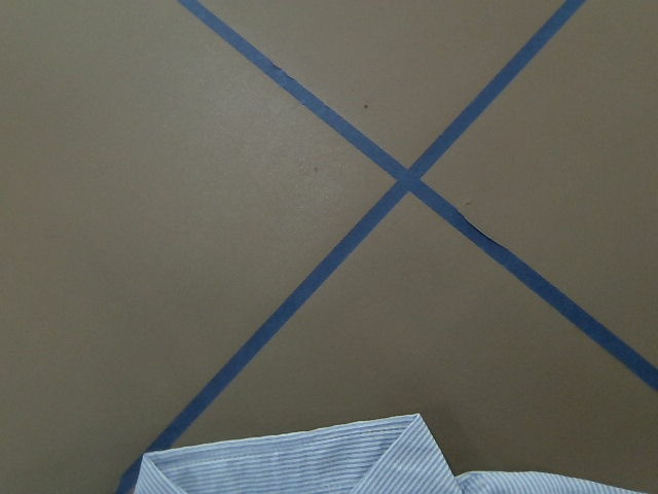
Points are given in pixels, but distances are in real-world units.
<question>How distant is the point at column 355, row 289 from the point at column 5, row 395?</question>
<answer>23.9 centimeters</answer>
<question>camera distance: the point at column 5, row 395 less than the point at column 500, row 423? Yes or no?</question>
<answer>no</answer>
<question>Work out how far the point at column 597, row 315 is from the camera's viewpoint.</question>
<answer>26.3 centimeters</answer>
